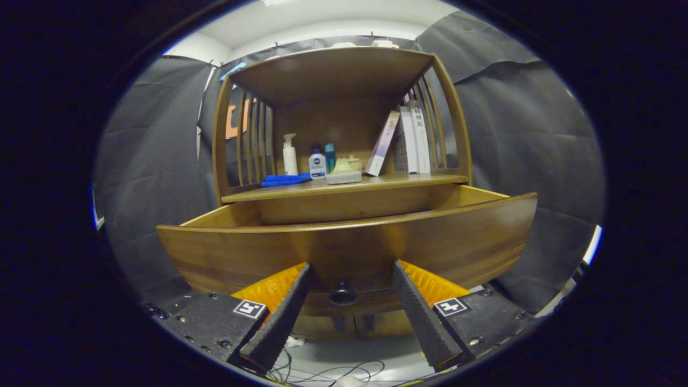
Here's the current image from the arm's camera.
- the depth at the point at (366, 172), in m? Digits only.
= 0.546
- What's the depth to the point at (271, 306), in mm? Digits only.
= 71
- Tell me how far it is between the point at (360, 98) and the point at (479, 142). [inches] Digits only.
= 26.8
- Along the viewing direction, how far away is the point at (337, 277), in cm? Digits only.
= 14.6
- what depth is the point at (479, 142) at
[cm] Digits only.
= 69.1
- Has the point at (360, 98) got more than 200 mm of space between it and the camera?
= Yes.
